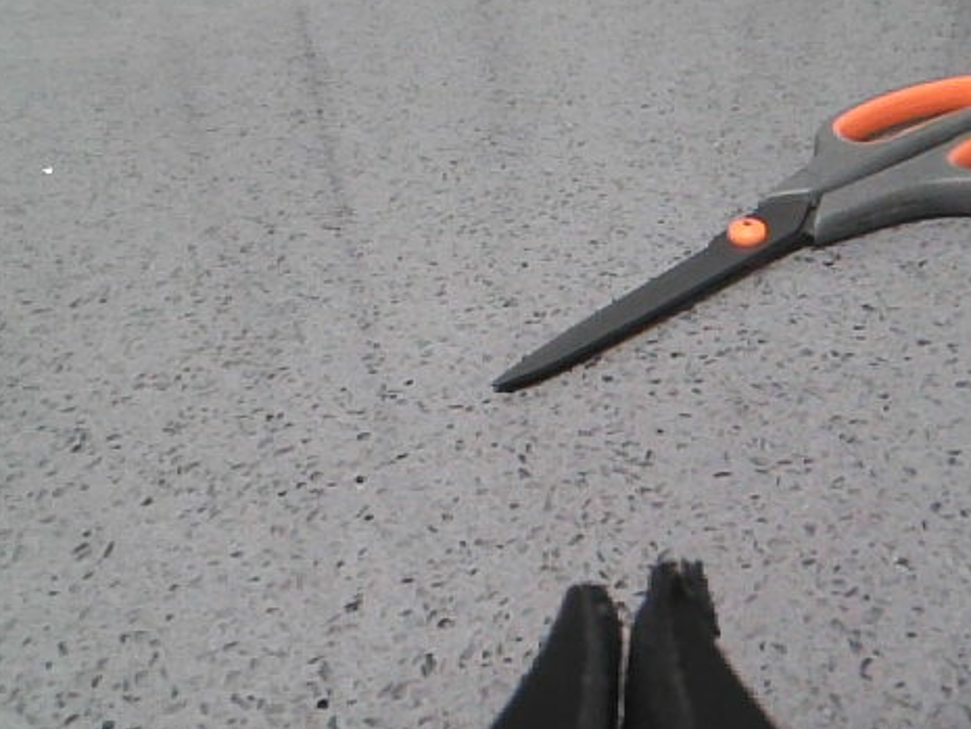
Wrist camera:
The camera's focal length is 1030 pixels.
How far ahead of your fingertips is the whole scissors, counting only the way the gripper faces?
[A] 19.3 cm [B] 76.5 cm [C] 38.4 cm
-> [A]
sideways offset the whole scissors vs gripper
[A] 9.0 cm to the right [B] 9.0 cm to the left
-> [A]
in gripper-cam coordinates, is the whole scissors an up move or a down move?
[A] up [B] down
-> [A]
